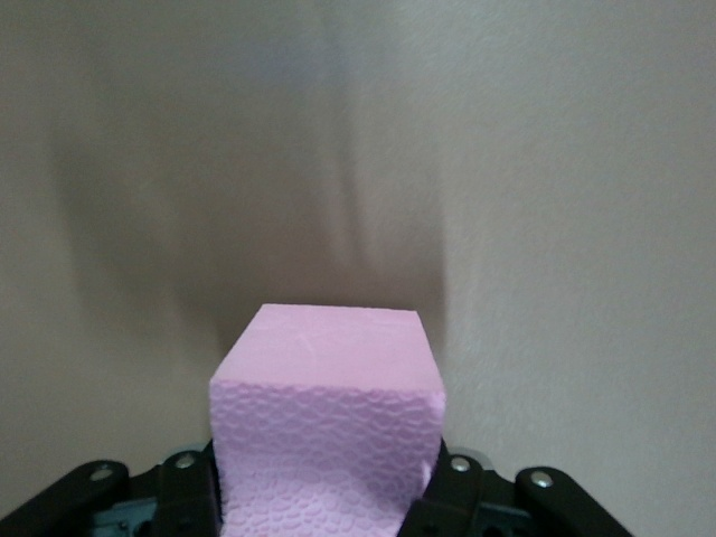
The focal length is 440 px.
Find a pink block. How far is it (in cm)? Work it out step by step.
Location: (329, 394)
Opposite edges: (212, 420), (442, 420)
Size in the image = 442 − 212 = 230 px
True size ≈ 5.8 cm
Depth = focal length × true size / size in the image = 440 × 5.8 / 230 = 11.1 cm
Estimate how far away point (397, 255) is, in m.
0.17
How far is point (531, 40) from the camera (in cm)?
15.3
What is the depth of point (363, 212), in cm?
16.5
